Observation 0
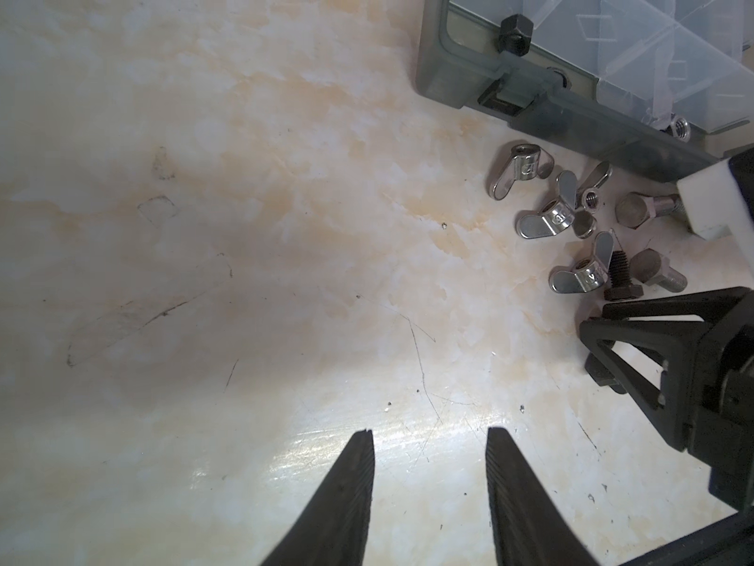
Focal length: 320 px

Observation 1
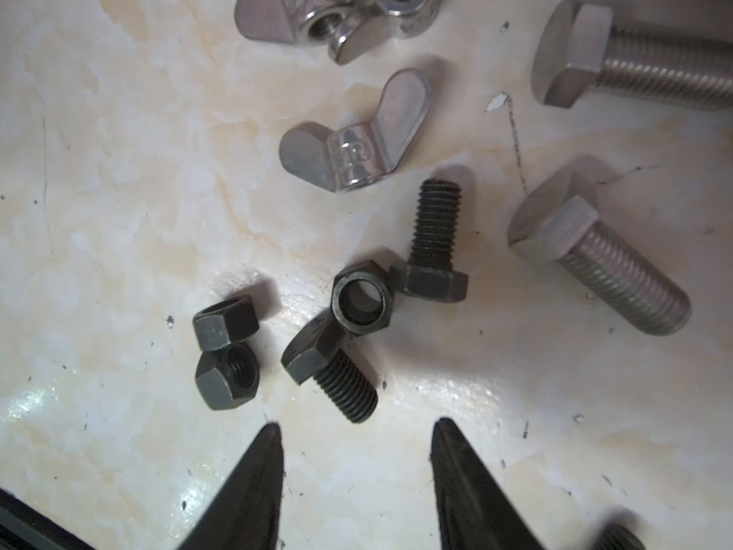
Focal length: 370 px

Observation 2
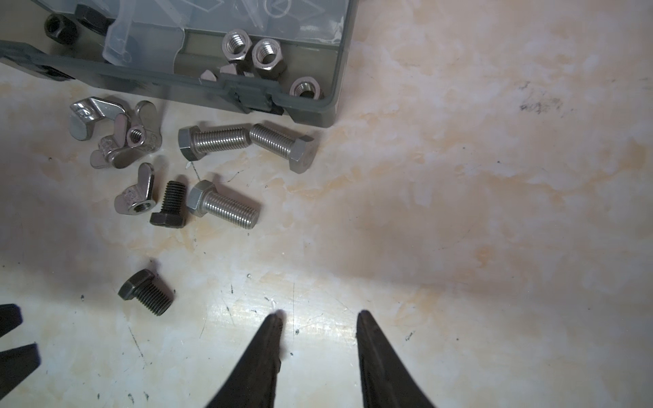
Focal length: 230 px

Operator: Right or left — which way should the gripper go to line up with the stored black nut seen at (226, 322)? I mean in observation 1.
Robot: Left.
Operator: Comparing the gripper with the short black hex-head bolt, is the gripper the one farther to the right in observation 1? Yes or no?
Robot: No.
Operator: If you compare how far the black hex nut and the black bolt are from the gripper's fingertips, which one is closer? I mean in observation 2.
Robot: The black bolt.
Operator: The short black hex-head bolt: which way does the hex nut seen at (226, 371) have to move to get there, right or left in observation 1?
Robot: Right.
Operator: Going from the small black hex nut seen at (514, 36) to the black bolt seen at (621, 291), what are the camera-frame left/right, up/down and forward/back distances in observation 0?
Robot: Right by 8.4 centimetres, down by 15.1 centimetres, forward by 2.8 centimetres.
